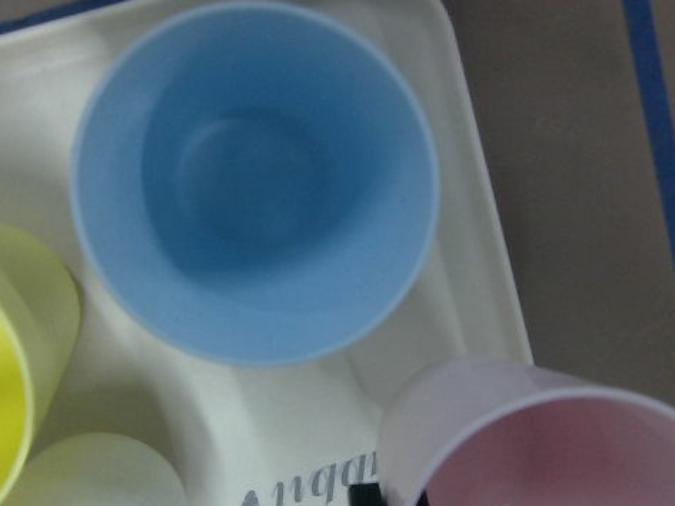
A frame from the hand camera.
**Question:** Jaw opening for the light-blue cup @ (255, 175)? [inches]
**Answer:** 2.9 inches

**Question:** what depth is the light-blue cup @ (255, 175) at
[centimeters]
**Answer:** 21.3 centimeters

